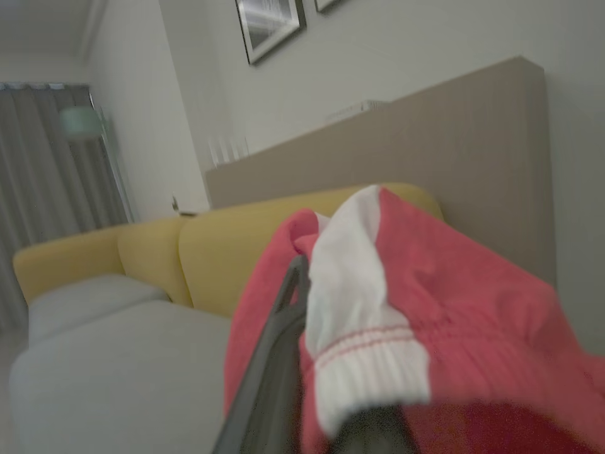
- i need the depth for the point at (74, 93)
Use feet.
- Approx. 9.7 feet
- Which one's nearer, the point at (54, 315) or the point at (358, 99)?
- The point at (358, 99)
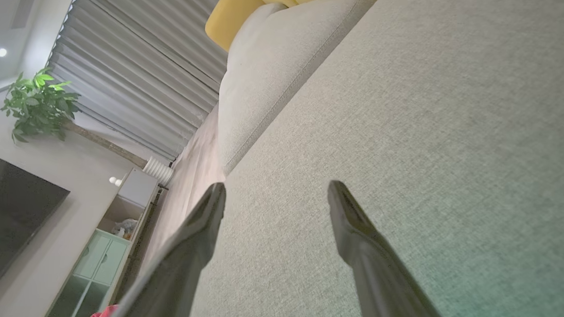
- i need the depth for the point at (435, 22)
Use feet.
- Approx. 0.7 feet
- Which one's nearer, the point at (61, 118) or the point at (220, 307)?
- The point at (220, 307)
